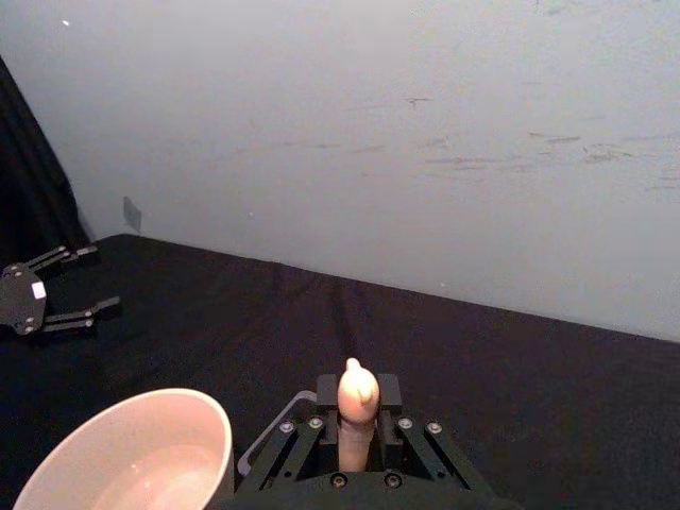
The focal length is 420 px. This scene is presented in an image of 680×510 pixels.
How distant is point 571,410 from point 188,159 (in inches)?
22.45

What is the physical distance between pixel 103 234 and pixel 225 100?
0.56m

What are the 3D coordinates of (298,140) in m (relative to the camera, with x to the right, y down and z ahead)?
(-0.047, -0.135, 0.494)

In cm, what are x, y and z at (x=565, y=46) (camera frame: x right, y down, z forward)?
(17.1, -15.7, 31.1)

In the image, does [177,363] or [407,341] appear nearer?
[407,341]

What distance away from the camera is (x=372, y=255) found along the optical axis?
20.33 inches

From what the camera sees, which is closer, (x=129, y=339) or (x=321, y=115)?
(x=321, y=115)

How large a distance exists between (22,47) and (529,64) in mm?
833

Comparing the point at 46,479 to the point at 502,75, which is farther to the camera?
the point at 502,75

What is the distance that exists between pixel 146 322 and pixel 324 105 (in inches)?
13.88

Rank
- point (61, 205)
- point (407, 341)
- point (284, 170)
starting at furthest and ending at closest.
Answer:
point (61, 205)
point (284, 170)
point (407, 341)

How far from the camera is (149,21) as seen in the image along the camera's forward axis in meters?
0.53

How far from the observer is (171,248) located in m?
0.74

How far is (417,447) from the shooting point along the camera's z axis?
0.12 metres

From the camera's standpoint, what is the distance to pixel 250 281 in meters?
0.58

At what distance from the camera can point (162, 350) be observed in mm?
479

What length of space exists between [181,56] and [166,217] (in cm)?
29.5

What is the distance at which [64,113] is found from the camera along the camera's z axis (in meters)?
0.76

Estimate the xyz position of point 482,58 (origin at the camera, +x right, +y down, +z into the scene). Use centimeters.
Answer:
(12.1, -16.4, 34.5)

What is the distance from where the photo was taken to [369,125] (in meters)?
0.43

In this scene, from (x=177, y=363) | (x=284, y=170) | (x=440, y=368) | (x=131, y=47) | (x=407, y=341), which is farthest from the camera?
(x=131, y=47)

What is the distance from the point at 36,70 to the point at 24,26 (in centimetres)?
7.2

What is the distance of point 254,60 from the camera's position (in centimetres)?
47.2
